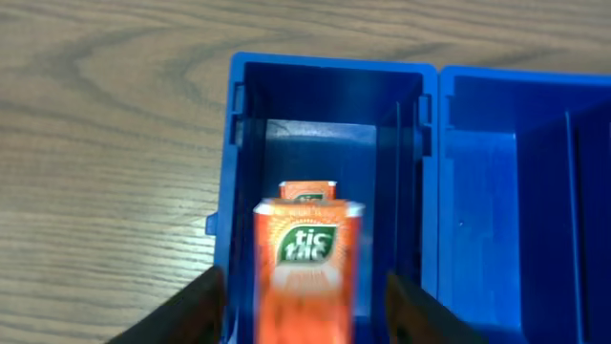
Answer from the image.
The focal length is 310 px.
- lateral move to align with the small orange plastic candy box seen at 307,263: 0.2 cm right.
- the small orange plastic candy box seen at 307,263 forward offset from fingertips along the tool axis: 1.5 cm.
